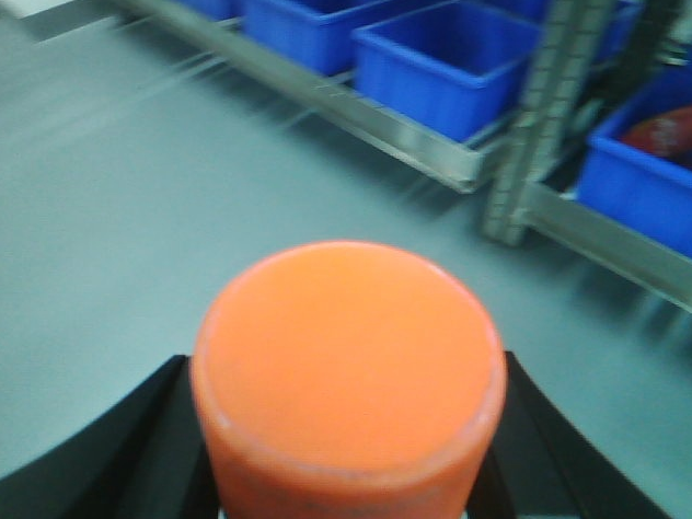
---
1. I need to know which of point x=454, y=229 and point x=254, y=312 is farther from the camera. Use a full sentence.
Of point x=454, y=229 and point x=254, y=312, the one with the larger depth is point x=454, y=229.
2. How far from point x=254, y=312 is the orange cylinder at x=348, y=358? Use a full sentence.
The orange cylinder at x=348, y=358 and point x=254, y=312 are 1.8 cm apart.
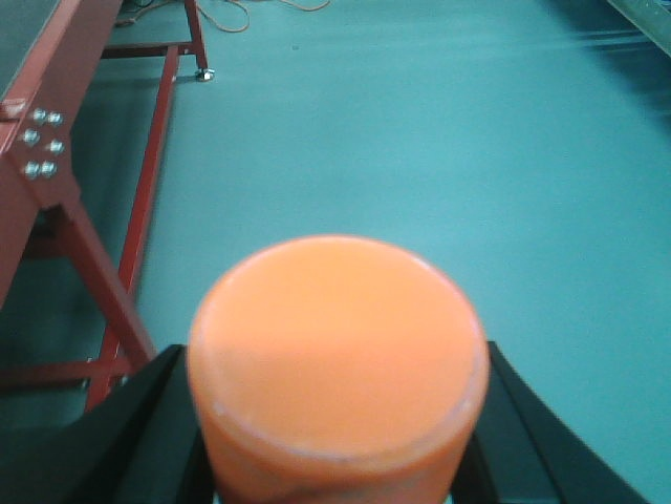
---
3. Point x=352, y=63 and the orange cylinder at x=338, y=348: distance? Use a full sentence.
The estimated distance from the orange cylinder at x=338, y=348 to point x=352, y=63 is 215.4 cm.
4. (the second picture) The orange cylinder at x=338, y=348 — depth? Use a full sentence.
Seen from the camera, the orange cylinder at x=338, y=348 lies at a depth of 9.5 cm.
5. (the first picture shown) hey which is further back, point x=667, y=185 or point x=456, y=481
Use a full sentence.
Out of point x=667, y=185 and point x=456, y=481, the one further from the camera is point x=667, y=185.
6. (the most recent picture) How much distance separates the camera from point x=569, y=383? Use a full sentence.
Measured from the camera, point x=569, y=383 is 117.9 cm away.
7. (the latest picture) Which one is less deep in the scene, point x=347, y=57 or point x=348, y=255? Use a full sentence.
Between point x=347, y=57 and point x=348, y=255, the lens is nearest to point x=348, y=255.
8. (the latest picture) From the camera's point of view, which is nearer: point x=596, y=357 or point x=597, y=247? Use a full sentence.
In the comparison between point x=596, y=357 and point x=597, y=247, the closer to the camera is point x=596, y=357.
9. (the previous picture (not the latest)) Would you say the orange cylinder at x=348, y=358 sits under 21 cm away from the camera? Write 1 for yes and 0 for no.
1
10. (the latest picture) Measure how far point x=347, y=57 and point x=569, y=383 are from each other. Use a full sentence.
In the real scene, point x=347, y=57 and point x=569, y=383 are separated by 152.0 cm, point to point.
